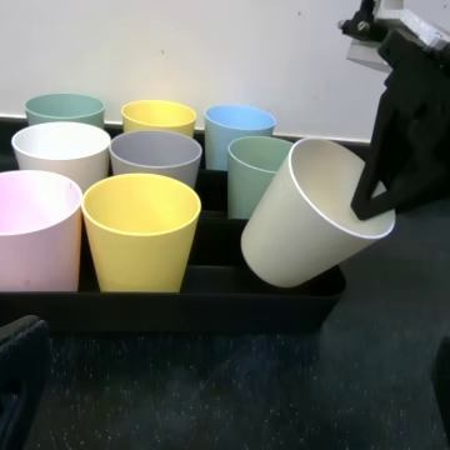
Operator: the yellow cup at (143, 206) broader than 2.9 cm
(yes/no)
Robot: Yes
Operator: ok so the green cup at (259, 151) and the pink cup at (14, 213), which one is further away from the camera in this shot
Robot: The green cup
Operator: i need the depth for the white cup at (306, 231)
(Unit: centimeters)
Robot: About 23.5 cm
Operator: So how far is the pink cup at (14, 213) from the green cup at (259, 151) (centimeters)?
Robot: About 20.8 cm
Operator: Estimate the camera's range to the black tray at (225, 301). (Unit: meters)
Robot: About 0.259 m
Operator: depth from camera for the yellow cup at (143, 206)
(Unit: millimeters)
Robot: About 290 mm
